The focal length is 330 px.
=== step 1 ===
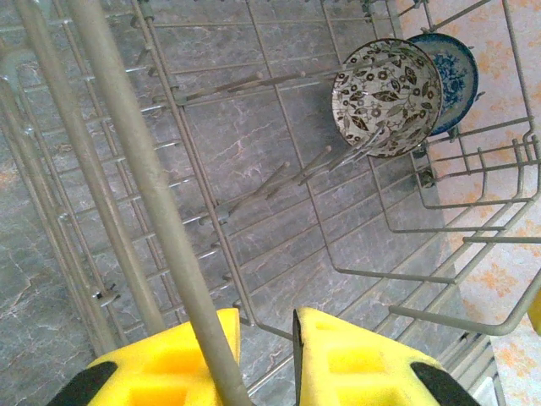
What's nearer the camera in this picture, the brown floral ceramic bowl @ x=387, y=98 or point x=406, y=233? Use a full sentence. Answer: Of the brown floral ceramic bowl @ x=387, y=98 and point x=406, y=233, the one in front from the camera's view is the brown floral ceramic bowl @ x=387, y=98.
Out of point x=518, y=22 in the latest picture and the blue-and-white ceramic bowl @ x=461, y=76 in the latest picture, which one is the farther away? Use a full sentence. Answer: Comparing how far point x=518, y=22 in the latest picture and the blue-and-white ceramic bowl @ x=461, y=76 in the latest picture are from the camera, the farther is point x=518, y=22 in the latest picture.
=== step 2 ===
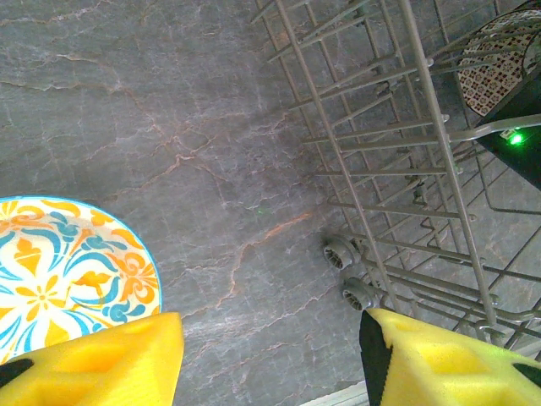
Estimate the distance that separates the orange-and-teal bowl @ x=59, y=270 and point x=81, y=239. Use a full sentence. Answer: The orange-and-teal bowl @ x=59, y=270 and point x=81, y=239 sit about 2.5 cm from each other.
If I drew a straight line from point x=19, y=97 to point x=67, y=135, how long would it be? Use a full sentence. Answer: Between point x=19, y=97 and point x=67, y=135, the distance is 3.4 cm.
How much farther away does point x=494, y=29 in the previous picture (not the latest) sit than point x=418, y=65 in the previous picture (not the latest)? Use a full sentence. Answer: The depth of point x=494, y=29 in the previous picture (not the latest) minus the depth of point x=418, y=65 in the previous picture (not the latest) comes out to 14.2 cm.
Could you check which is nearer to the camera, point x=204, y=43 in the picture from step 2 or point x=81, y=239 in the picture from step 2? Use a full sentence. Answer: Comparing point x=204, y=43 in the picture from step 2 with point x=81, y=239 in the picture from step 2, the nearer to the camera is point x=81, y=239 in the picture from step 2.
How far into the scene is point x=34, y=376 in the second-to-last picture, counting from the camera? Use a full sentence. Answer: The scene depth at point x=34, y=376 in the second-to-last picture is 22.8 cm.
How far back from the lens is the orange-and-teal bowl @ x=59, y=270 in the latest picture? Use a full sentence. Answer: The orange-and-teal bowl @ x=59, y=270 in the latest picture sits 20.5 cm from the camera.
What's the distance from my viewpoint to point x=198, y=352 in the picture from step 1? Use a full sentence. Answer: Point x=198, y=352 in the picture from step 1 sits 7.1 cm from the camera.
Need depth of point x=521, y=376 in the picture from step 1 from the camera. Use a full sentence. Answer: The depth of point x=521, y=376 in the picture from step 1 is 57.1 cm.
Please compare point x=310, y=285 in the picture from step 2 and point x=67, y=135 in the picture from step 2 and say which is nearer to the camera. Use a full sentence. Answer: Of the two, point x=310, y=285 in the picture from step 2 and point x=67, y=135 in the picture from step 2, the one nearest the camera is point x=67, y=135 in the picture from step 2.
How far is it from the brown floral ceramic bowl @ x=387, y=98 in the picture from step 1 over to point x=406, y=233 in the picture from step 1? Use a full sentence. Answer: The Euclidean distance from the brown floral ceramic bowl @ x=387, y=98 in the picture from step 1 to point x=406, y=233 in the picture from step 1 measures 21.1 cm.
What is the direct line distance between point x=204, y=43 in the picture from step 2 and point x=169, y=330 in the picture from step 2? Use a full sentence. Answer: A string stretched from point x=204, y=43 in the picture from step 2 to point x=169, y=330 in the picture from step 2 would measure 24.8 cm.
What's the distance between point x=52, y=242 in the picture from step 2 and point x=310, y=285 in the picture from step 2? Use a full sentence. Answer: The distance of point x=52, y=242 in the picture from step 2 from point x=310, y=285 in the picture from step 2 is about 22.4 cm.
